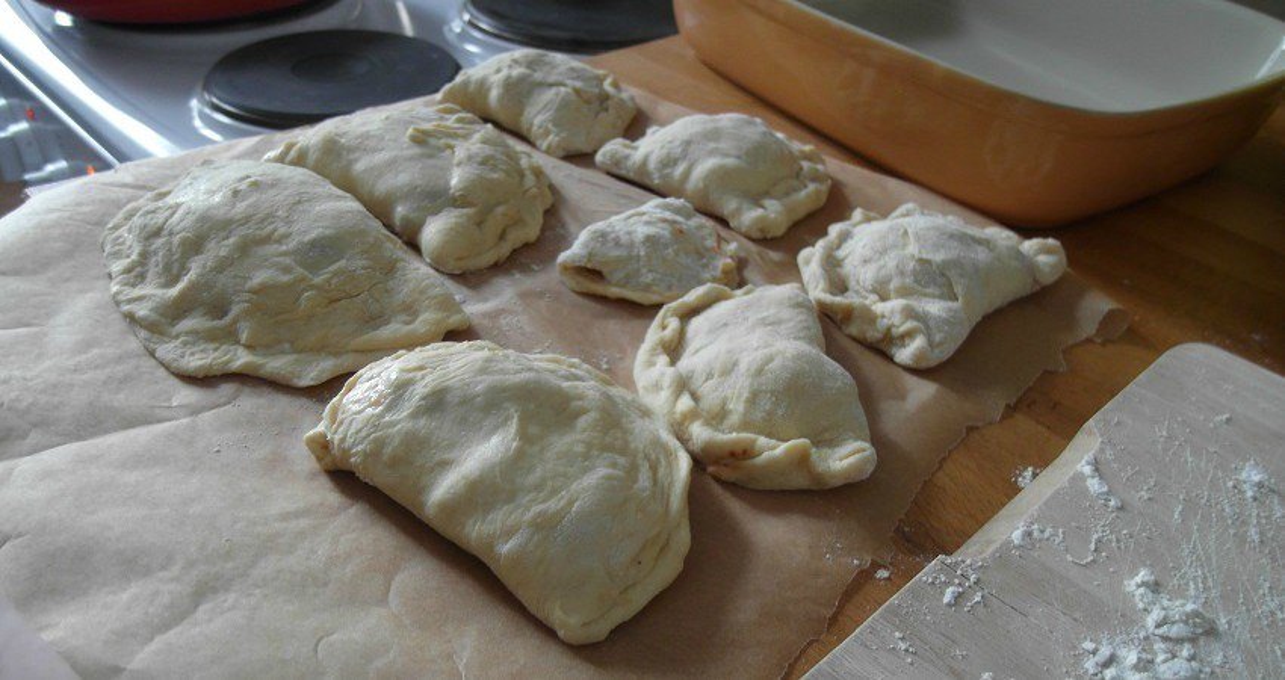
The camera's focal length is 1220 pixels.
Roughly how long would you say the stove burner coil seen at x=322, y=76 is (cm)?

Approx. 17.1cm

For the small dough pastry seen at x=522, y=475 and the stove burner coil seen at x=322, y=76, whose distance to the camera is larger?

The stove burner coil

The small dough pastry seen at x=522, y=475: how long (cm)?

Approx. 16.1cm

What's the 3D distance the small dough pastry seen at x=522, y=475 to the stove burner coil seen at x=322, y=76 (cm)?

Approx. 40.8cm

